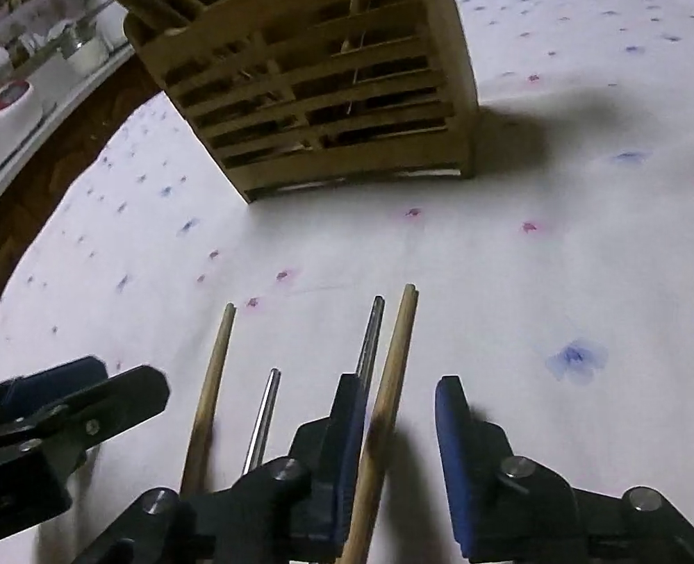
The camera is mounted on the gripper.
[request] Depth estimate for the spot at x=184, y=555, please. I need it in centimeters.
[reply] Somewhere near 6.5 centimeters.
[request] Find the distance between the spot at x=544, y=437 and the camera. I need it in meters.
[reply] That's 0.112 meters.
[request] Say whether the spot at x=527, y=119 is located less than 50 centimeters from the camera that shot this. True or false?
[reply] True
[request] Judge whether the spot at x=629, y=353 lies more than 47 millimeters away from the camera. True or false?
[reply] True
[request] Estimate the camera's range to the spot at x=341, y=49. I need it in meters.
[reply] Maybe 0.159 meters.
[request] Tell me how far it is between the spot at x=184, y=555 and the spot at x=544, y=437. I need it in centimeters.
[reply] I get 10.2 centimeters.
